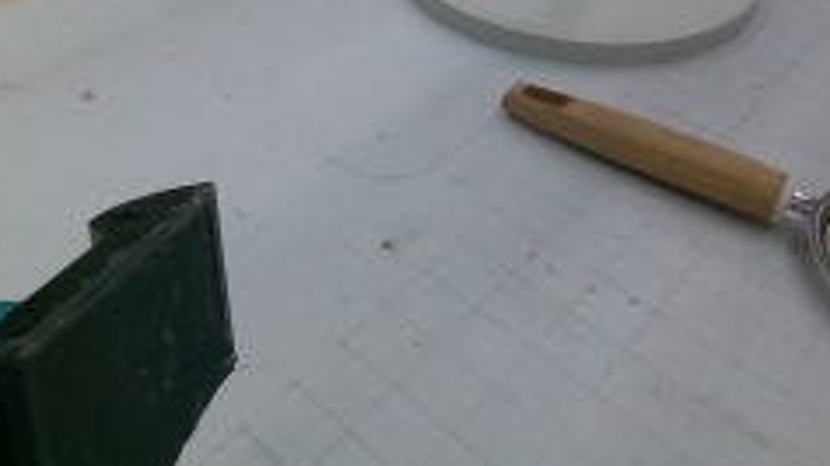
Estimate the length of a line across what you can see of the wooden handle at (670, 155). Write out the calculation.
True span: about 11.8 cm
Opposite edges: (509, 91), (786, 202)
Span in pixels = sqrt((786 - 509)^2 + (202 - 91)^2) = 298 px
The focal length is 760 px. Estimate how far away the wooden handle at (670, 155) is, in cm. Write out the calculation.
Distance = focal length * true span / span in pixels = 760 * 11.8 / 298 = 30.1 cm
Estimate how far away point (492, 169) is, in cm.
30.6
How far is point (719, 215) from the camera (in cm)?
29.6
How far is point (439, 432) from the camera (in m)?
0.23
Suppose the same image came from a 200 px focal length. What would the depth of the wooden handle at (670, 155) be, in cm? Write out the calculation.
Distance = focal length * true span / span in pixels = 200 * 11.8 / 298 = 7.9 cm
